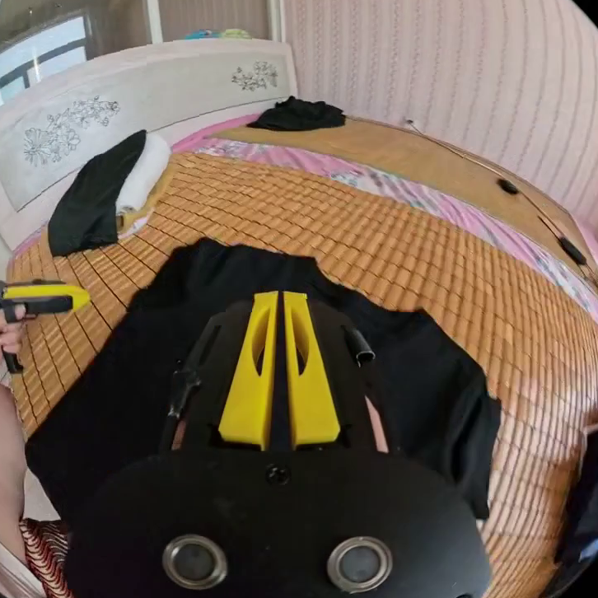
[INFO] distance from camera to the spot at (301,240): 45.1 cm.
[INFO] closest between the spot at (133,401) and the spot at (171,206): The spot at (133,401).
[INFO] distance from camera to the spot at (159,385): 25.6 cm.
